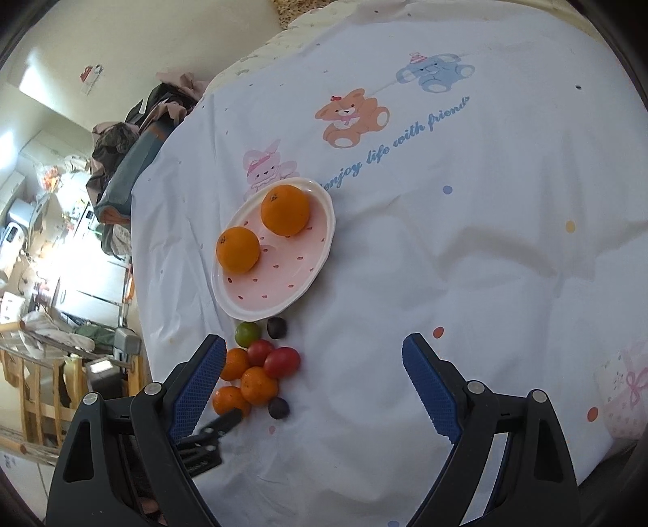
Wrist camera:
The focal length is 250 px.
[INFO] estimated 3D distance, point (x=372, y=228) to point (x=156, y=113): 0.991 meters
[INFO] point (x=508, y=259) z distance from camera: 0.162 meters
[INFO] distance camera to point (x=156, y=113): 0.688 meters
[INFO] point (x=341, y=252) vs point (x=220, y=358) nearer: point (x=220, y=358)
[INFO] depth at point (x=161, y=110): 0.685 meters
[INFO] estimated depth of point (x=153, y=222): 0.485 meters
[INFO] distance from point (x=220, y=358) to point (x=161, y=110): 1.034 meters
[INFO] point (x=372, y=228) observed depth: 0.248 meters
